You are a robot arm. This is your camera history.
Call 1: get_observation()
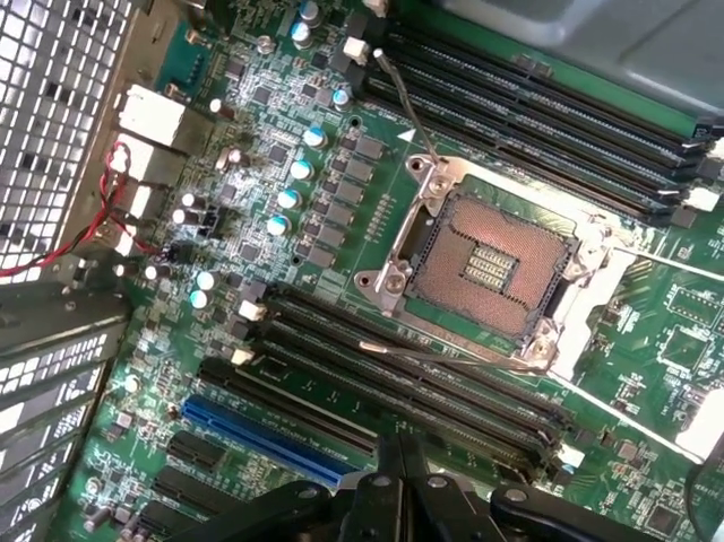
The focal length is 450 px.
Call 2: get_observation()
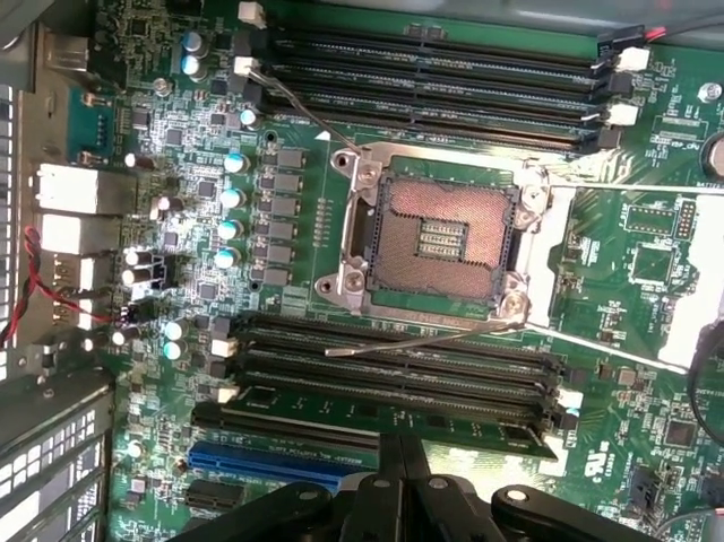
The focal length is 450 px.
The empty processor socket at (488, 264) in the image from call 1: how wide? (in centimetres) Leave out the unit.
5.8
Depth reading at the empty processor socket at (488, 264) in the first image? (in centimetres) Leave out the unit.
19.6
